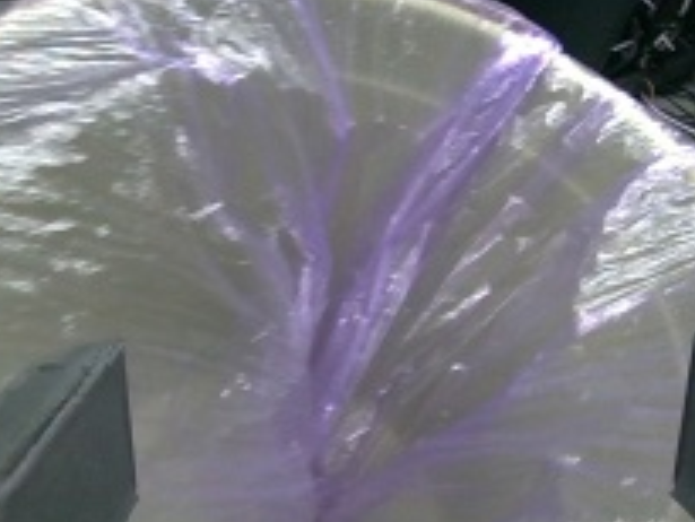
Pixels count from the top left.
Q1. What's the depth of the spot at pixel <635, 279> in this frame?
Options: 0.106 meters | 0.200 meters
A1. 0.200 meters

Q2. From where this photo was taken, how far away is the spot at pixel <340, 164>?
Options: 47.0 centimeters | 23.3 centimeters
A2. 23.3 centimeters

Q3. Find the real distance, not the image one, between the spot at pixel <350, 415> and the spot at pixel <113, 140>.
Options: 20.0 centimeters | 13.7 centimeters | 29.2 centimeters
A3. 13.7 centimeters

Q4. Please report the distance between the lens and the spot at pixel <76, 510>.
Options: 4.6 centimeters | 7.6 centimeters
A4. 7.6 centimeters

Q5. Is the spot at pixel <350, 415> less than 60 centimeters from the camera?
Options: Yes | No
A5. Yes

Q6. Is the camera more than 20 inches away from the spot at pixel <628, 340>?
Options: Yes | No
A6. No

